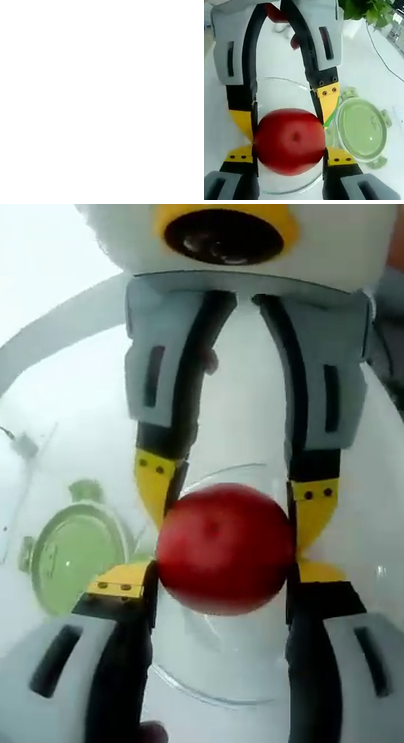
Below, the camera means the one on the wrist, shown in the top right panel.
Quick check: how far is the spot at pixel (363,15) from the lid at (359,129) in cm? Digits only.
42
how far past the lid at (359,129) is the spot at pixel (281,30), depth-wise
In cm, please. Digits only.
12
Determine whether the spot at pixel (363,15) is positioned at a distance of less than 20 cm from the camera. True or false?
false
